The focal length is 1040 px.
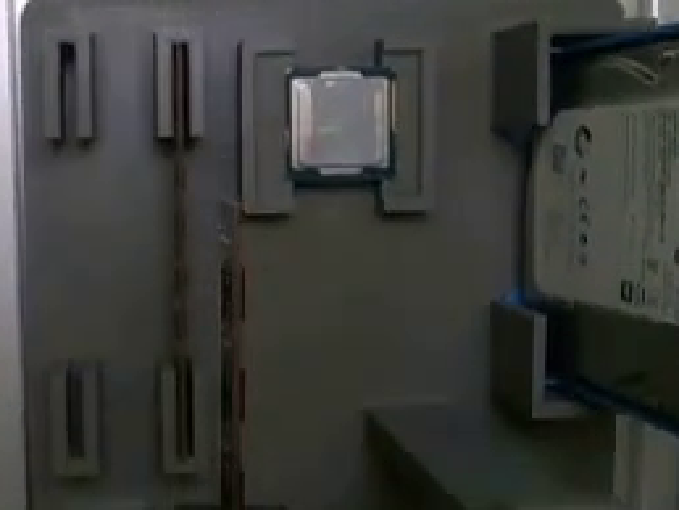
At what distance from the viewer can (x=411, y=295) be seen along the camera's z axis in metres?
0.367

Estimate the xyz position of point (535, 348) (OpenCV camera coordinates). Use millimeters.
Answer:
(60, 29, 341)

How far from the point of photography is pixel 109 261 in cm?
34.2

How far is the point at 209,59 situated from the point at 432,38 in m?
0.076

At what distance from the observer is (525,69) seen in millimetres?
339

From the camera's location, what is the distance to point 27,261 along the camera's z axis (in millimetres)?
337

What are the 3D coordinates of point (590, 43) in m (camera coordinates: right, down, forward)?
(0.074, -0.064, 0.329)

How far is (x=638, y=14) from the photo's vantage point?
38.5 cm

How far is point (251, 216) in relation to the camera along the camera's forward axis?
35.2 cm

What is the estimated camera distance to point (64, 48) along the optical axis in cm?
32.3

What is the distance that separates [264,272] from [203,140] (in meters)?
0.049

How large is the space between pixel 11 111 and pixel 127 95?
4.1 cm

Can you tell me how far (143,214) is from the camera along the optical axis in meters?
0.343

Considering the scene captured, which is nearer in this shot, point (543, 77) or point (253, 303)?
point (543, 77)

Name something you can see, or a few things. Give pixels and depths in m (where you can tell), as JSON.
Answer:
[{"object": "ram", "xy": [232, 374]}, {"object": "gray tray", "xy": [364, 374], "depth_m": 0.366}]

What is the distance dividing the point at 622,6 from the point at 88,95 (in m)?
0.188
